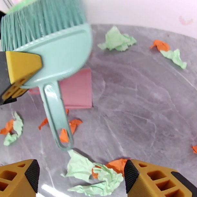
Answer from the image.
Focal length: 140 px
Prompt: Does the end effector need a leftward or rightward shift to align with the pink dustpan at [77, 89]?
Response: Left

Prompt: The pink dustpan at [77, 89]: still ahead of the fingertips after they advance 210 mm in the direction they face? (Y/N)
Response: Y

